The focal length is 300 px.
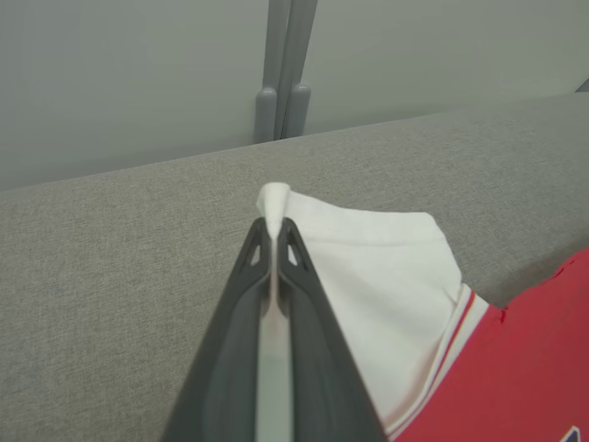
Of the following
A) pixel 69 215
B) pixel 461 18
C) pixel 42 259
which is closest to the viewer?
pixel 42 259

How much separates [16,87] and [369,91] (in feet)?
1.999

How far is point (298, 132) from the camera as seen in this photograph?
0.636 metres

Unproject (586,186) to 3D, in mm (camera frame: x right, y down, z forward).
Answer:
(292, -34, 315)

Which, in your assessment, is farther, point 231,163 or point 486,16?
point 486,16

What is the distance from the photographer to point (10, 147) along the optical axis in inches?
16.75

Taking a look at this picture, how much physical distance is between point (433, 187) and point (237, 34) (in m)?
0.359

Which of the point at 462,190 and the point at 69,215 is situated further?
the point at 462,190

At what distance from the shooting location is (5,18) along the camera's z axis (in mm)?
299

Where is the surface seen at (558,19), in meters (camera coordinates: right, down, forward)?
(0.572, -0.436, 0.651)

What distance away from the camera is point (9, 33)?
312mm

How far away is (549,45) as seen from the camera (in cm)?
71.5

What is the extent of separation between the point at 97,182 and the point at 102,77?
27.3 centimetres

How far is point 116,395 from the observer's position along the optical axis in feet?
0.494

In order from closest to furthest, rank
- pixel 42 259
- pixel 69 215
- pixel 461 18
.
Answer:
pixel 42 259 < pixel 69 215 < pixel 461 18

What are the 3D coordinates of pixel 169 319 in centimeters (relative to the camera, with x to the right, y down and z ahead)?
(-7.5, 6.0, 17.5)

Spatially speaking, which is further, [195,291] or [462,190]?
[462,190]

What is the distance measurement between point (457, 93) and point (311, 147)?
2.069ft

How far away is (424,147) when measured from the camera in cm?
31.2

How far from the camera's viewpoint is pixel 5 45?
320 mm

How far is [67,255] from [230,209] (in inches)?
4.60

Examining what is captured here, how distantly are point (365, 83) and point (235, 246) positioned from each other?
20.86 inches

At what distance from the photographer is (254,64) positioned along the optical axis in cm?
47.9
